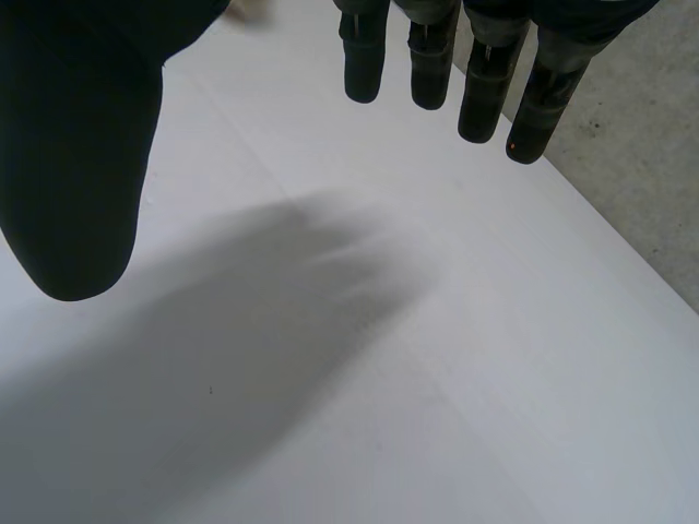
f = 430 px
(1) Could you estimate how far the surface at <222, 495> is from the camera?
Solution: About 13.4 cm.
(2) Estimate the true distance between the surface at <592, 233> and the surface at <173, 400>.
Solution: About 55.7 cm.
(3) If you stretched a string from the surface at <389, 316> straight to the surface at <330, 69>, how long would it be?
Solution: 26.7 cm or so.
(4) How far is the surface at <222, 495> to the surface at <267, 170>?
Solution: 16.9 cm
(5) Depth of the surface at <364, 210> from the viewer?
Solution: About 27.9 cm from the camera.
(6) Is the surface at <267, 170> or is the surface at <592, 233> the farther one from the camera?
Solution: The surface at <592, 233> is the more distant one.
